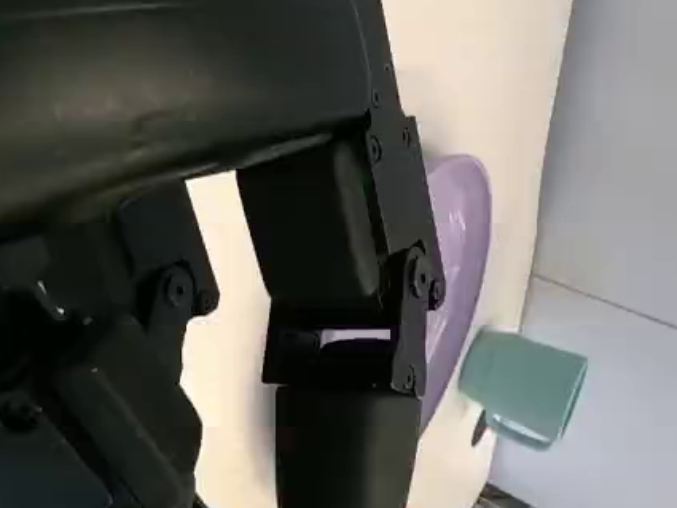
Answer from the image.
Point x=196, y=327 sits 22.3 cm from the camera.
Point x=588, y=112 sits 53.9 cm from the camera.
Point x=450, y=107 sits 35.6 cm from the camera.
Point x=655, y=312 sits 58.9 cm from the camera.
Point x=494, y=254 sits 53.0 cm from the camera.
